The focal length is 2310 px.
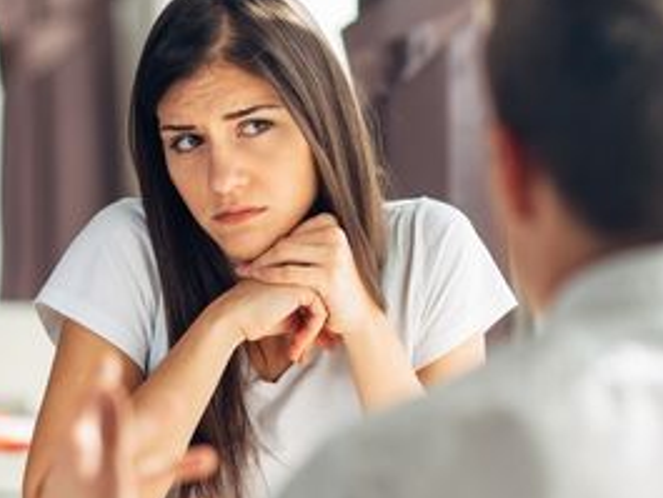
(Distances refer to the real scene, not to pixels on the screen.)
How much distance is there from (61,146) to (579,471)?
563cm

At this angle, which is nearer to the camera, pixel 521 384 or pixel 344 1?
pixel 521 384

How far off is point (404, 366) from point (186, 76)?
42 cm

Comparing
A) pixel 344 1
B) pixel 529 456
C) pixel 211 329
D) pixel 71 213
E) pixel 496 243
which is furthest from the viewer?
pixel 71 213

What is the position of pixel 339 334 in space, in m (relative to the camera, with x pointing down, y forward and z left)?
(0.10, 2.67, -0.01)

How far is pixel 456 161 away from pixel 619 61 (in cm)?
263

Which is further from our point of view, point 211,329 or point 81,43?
point 81,43

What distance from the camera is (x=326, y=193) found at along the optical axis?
2730 millimetres

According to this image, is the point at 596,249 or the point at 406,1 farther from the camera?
the point at 406,1

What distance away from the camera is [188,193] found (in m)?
2.69

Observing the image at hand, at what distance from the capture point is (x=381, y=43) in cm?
406

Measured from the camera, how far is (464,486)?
1.20 meters

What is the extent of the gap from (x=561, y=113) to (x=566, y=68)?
25mm

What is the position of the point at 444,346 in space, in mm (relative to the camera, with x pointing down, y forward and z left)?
(116, 2755, -133)

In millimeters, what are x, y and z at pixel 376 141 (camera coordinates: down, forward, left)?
(-135, 2915, -56)

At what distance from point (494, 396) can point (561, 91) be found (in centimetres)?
18

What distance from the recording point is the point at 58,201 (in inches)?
265

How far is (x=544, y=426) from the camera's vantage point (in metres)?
1.20

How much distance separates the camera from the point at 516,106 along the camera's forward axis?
131cm

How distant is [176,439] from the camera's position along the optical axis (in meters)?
2.58

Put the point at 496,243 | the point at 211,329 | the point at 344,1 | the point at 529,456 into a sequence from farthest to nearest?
the point at 344,1 → the point at 496,243 → the point at 211,329 → the point at 529,456

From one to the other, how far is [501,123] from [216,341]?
1301 mm

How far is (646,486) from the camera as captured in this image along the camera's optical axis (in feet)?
3.93
